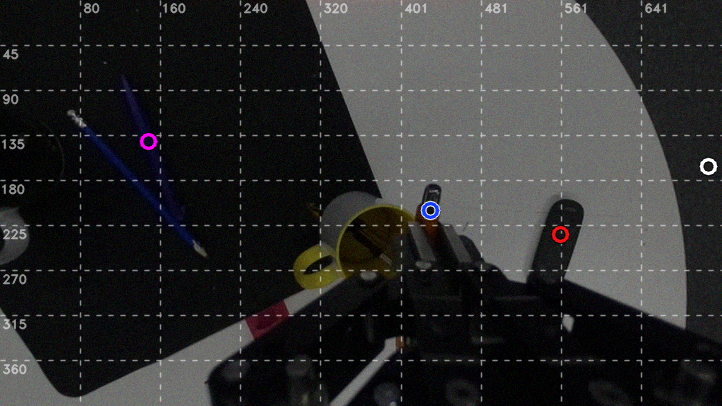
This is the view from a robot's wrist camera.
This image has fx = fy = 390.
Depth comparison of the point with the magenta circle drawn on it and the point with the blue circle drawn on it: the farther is the point with the magenta circle drawn on it.
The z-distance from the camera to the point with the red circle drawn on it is 48.4 centimetres.
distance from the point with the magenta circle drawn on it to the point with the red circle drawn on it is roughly 47.5 centimetres
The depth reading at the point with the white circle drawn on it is 150.7 centimetres.
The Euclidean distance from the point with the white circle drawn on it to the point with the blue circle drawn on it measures 190.3 centimetres.
